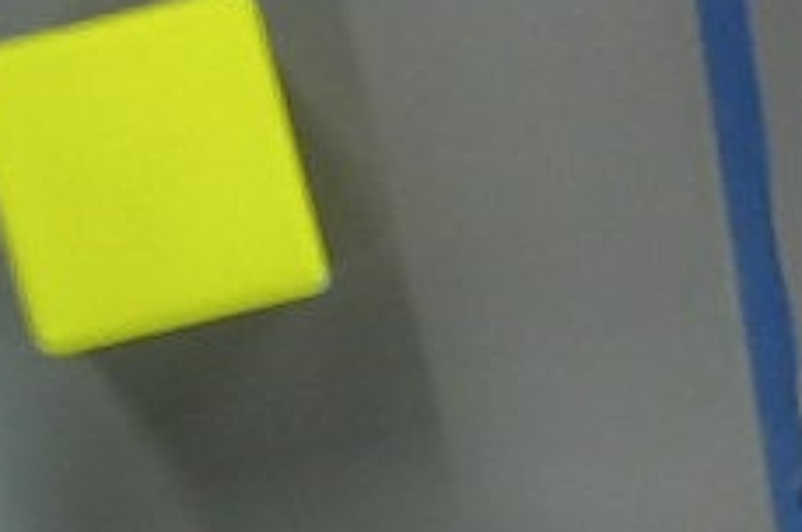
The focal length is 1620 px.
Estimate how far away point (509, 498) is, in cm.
32.2
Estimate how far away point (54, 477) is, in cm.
31.7
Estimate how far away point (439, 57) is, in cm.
30.8
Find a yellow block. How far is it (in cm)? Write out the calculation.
Position in the image: (134, 138)
Opposite edges: (100, 18), (181, 322)
Size in pixels = √((181 - 100)² + (322 - 18)²) = 315 px
True size ≈ 5.0 cm
Distance from the camera = focal length · true size / size in pixels = 1620 · 5.0 / 315 = 25.7 cm
